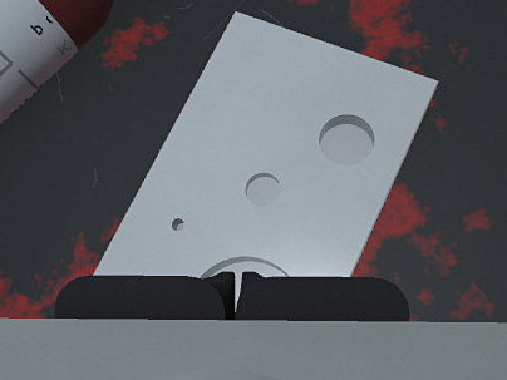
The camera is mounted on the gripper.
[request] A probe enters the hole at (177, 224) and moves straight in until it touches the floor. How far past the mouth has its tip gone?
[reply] 0.006 m
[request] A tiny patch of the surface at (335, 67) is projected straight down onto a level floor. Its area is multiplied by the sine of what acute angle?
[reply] 90°
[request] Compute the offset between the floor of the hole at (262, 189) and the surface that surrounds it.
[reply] 0.004 m
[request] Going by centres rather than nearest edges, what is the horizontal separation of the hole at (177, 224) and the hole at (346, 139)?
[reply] 0.062 m
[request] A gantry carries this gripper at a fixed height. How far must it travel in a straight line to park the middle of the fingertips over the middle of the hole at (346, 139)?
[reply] 0.064 m
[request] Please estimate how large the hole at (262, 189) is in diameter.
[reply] 0.012 m
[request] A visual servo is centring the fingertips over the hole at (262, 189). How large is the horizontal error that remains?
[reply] 0.040 m
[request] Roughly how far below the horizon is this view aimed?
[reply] 71°
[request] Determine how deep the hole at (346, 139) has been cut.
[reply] 0.008 m
